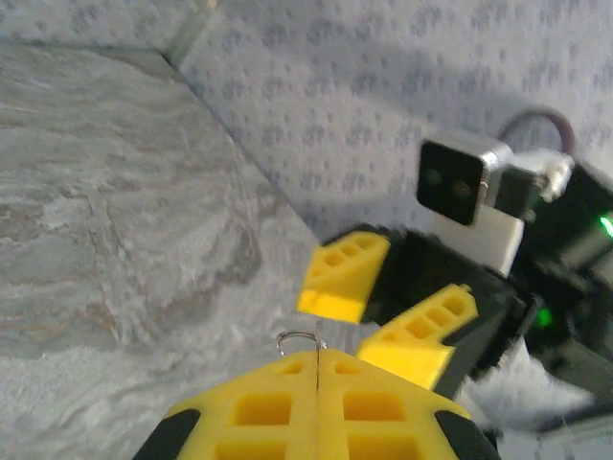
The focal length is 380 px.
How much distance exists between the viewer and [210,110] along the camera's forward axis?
74.0 centimetres

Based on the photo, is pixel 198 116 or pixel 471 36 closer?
pixel 471 36

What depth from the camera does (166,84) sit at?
0.644 meters

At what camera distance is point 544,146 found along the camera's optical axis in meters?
0.565

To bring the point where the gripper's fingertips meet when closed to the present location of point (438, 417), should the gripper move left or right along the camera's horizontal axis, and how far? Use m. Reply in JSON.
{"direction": "right", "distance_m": 0.019}

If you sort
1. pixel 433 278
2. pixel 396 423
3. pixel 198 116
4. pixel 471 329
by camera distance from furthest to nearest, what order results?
1. pixel 198 116
2. pixel 433 278
3. pixel 471 329
4. pixel 396 423

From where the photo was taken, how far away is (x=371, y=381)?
73mm

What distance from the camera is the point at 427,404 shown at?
6.4 centimetres

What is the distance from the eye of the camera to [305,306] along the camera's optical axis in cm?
19.3

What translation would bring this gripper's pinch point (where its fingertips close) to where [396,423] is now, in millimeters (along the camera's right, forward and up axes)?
(12, -34, 5)

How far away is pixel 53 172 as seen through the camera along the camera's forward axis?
1.344 ft

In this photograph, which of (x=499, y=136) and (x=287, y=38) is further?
(x=287, y=38)

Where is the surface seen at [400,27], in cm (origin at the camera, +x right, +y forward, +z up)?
(14.0, 58.0, 31.6)

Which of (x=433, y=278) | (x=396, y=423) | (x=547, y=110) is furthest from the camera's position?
(x=547, y=110)

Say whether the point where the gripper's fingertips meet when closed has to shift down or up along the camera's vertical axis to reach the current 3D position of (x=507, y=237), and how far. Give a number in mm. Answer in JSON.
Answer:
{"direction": "up", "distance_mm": 32}

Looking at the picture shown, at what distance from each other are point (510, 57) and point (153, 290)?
0.577 m

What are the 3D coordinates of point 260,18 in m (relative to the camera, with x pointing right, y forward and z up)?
(-0.090, 0.658, 0.374)

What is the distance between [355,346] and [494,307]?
44.6 centimetres

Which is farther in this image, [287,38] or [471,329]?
[287,38]

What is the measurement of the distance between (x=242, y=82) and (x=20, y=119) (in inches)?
15.32

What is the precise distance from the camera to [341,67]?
63.7cm

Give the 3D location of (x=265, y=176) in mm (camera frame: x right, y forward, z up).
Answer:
(-84, 694, 99)

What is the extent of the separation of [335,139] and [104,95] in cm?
37.4

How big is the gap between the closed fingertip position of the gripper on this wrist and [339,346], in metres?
0.498

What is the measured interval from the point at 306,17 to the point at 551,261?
0.568 m

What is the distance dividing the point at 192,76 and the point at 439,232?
0.687 meters

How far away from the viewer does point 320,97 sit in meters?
0.669
